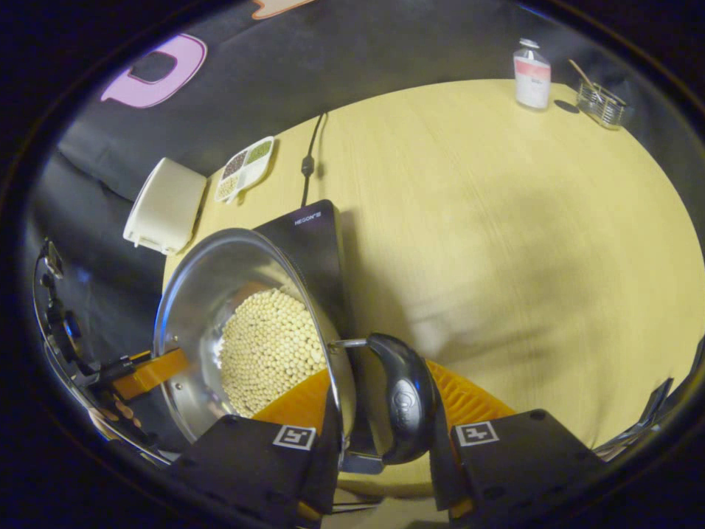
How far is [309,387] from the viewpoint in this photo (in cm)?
10.9

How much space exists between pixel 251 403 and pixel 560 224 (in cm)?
41.9

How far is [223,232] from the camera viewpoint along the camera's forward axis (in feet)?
0.620

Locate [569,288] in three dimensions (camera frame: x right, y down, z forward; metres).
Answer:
(0.232, 0.028, 0.174)

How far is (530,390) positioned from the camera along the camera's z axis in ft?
0.523

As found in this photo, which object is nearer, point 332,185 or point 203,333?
point 203,333

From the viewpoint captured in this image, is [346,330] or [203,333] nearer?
[346,330]

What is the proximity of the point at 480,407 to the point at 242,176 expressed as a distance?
1.776 ft

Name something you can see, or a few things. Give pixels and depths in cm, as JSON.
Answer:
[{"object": "pot", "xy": [200, 294], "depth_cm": 23.6}, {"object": "cooktop", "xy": [312, 234], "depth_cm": 25.4}]

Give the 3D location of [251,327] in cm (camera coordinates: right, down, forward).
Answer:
(-11.1, 7.5, 23.2)

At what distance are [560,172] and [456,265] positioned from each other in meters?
0.232

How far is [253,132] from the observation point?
1.443ft

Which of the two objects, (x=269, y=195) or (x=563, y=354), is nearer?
(x=563, y=354)

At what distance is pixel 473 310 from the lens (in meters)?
0.213

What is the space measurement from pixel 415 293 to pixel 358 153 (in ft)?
0.876

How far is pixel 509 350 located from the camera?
0.608 ft

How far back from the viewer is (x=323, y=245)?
0.800ft

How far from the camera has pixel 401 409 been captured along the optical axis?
86mm
